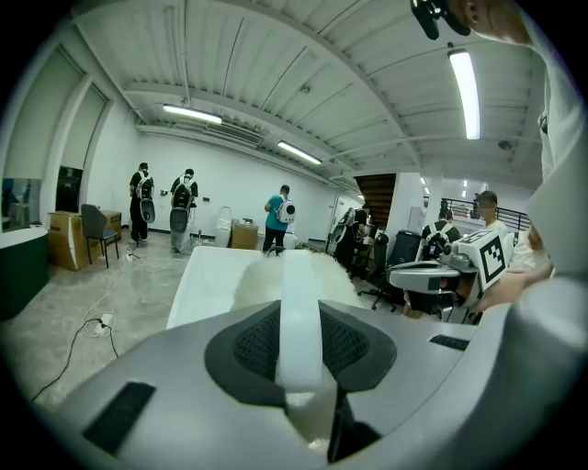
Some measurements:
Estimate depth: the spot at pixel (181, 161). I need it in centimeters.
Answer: 255 cm
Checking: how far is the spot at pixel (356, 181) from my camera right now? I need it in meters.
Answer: 3.83 m
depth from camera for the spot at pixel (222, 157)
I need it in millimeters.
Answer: 3018 mm
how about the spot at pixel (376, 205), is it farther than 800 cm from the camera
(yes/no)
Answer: no
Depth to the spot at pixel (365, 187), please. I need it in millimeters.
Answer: 3851 mm
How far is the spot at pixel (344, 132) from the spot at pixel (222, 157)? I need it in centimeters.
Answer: 287 cm
